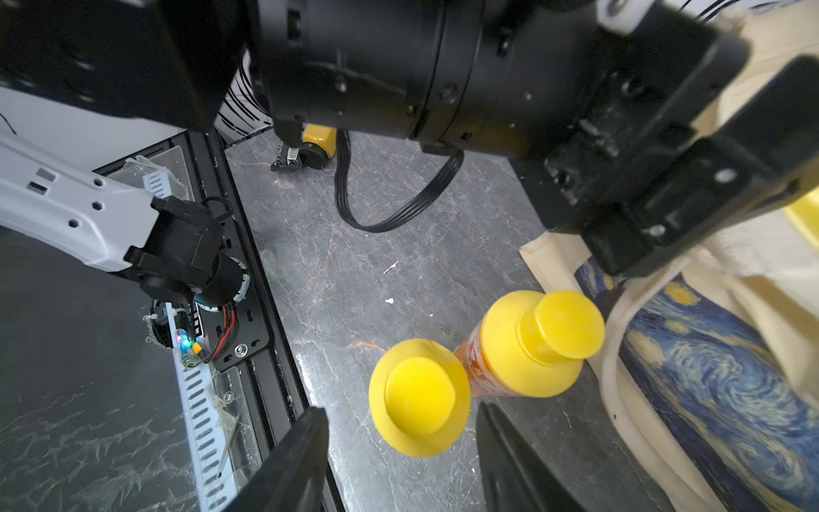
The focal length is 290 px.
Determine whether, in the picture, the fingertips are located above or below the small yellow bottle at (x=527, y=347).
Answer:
Below.
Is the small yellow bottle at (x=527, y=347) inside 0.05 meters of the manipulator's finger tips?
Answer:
No.
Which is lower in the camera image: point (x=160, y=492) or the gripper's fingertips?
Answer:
Point (x=160, y=492).
